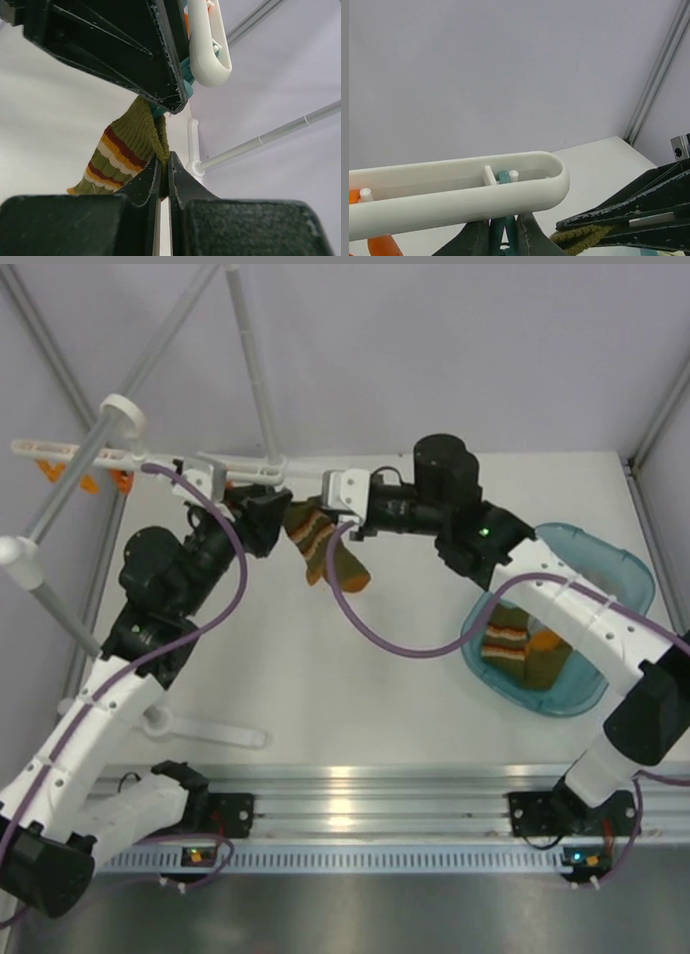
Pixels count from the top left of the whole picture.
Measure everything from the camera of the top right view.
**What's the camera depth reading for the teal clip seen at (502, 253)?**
12.8 centimeters.

